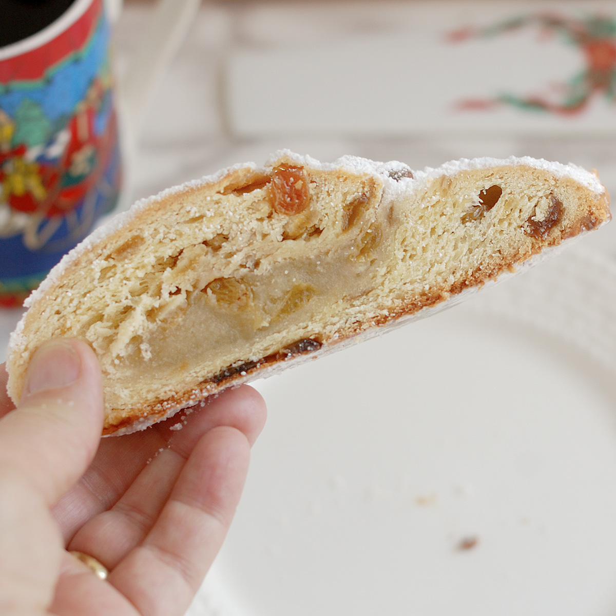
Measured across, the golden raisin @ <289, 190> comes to 0.3 in.
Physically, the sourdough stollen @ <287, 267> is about 5.8 in in length.
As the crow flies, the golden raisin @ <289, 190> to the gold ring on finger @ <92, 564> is 4.1 in.
